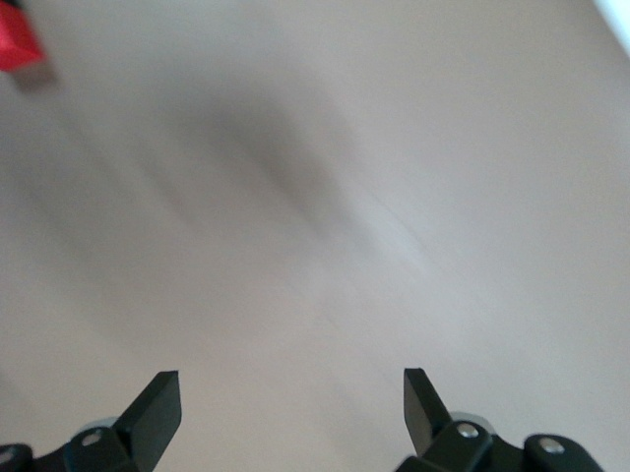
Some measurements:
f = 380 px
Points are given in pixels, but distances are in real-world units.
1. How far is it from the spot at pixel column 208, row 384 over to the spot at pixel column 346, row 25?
32.6 cm.
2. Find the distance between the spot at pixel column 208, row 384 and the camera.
34.7 cm.
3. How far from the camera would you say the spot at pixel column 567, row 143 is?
29.8 cm.
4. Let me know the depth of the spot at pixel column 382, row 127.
30.0 cm.
